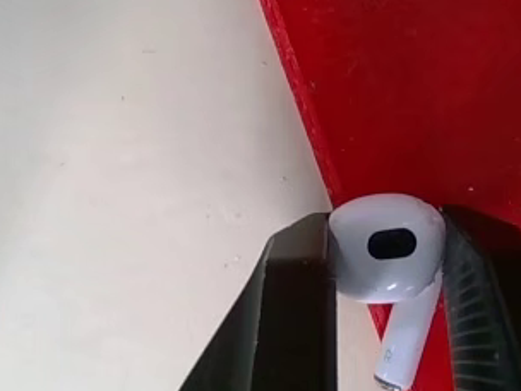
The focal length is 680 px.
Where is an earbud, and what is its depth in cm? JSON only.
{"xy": [386, 235], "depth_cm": 9.3}
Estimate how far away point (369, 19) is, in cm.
9.8
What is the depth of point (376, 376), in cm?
10.2
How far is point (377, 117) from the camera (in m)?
0.101
